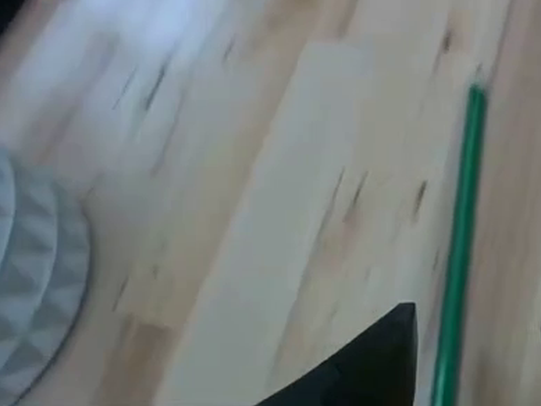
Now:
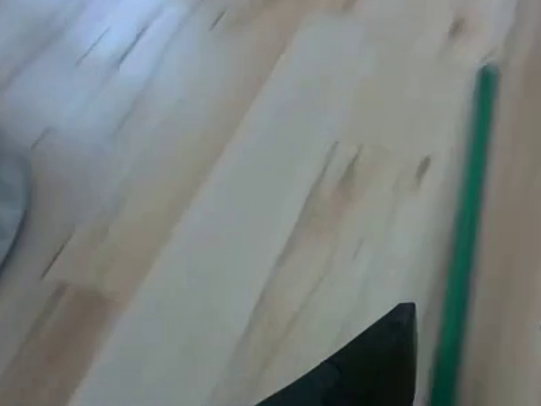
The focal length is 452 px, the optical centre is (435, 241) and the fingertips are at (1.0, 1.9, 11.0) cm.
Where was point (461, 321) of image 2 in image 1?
[459, 330]
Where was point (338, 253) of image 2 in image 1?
[349, 282]
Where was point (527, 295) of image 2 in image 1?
[518, 308]
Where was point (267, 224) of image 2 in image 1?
[287, 257]
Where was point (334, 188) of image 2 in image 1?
[342, 219]
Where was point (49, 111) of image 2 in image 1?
[97, 158]
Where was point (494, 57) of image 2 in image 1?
[483, 73]
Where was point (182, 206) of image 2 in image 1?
[217, 241]
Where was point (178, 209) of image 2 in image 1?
[214, 244]
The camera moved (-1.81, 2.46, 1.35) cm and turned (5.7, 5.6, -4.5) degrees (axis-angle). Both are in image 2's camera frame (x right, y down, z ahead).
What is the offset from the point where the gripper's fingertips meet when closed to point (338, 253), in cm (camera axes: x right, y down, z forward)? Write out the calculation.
Match in image 1: (349, 282)
Lens distortion: small
Corrected for the turn = (349, 282) rotated by (-5.7, -5.6, 4.5) degrees = (296, 320)
Parallax in y = 320 - 253 = 67 px
Pixels from centre = 320 - 241 = 79 px
Depth = (focal length * move down - pixels from centre * move ahead) / parallax = (452 * 2.46 - 79 * 1.35) / 67 = (1111.92 - 106.65) / 67 = 1005.27 / 67 = 15.0 cm
Right of the camera = (x - centre x) * depth / focal length = (338 - 435) * 15.0 / 452 = -3.2 cm
Down from the camera = (y - centre y) * depth / focal length = (253 - 241) * 15.0 / 452 = 0.4 cm
Offset = (right, down, depth) - fingertips = (-3.2, 0.4, 15.0) - (1.0, 1.9, 11.0) = (-4.2, -1.5, 4.0) cm
If I closed now, would that point be between the fingertips? no
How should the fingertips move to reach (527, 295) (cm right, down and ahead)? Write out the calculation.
Match in image 1: (518, 308)
Lens distortion: small
Corrected for the turn = (518, 308) rotated by (-5.7, -5.6, 4.5) degrees = (467, 358)
Parallax in y = 358 - 295 = 63 px
Pixels from centre = 358 - 241 = 117 px
Depth = (focal length * move down - pixels from centre * move ahead) / parallax = (452 * 2.46 - 117 * 1.35) / 63 = (1111.92 - 157.95) / 63 = 953.97 / 63 = 15.1 cm
Right of the camera = (x - centre x) * depth / focal length = (527 - 435) * 15.1 / 452 = 3.1 cm
Down from the camera = (y - centre y) * depth / focal length = (295 - 241) * 15.1 / 452 = 1.8 cm
Offset = (right, down, depth) - fingertips = (3.1, 1.8, 15.1) - (1.0, 1.9, 11.0) = (2.1, -0.1, 4.1) cm
If I closed now, would that point be between the fingertips? no
